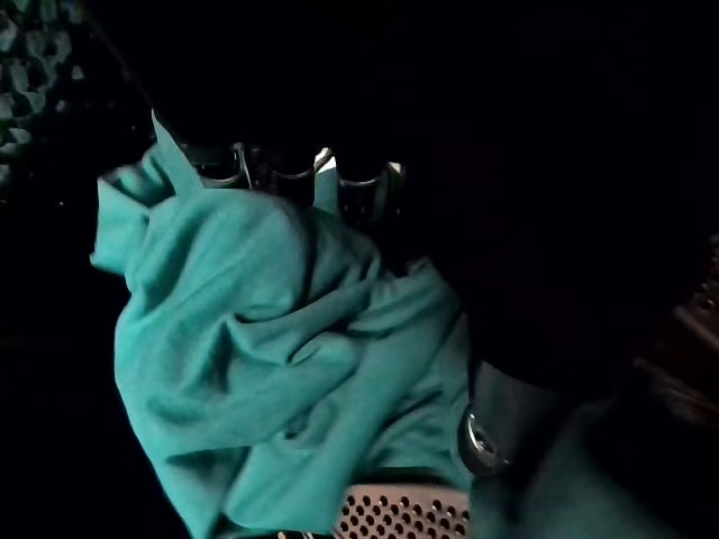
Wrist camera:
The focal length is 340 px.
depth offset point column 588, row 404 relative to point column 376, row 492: -20 millimeters
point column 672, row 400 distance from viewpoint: 58 millimeters
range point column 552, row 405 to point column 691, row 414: 28 millimeters
